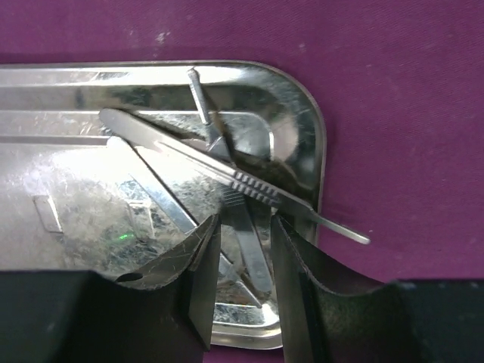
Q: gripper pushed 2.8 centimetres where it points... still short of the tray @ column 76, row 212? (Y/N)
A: N
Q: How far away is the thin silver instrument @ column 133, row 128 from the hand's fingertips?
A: 70 millimetres
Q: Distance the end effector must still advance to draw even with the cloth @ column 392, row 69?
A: 24 millimetres
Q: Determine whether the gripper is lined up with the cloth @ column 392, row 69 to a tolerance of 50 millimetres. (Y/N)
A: N
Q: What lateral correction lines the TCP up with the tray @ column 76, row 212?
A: Left: 97 millimetres
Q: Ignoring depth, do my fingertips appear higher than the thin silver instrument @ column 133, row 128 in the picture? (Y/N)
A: N
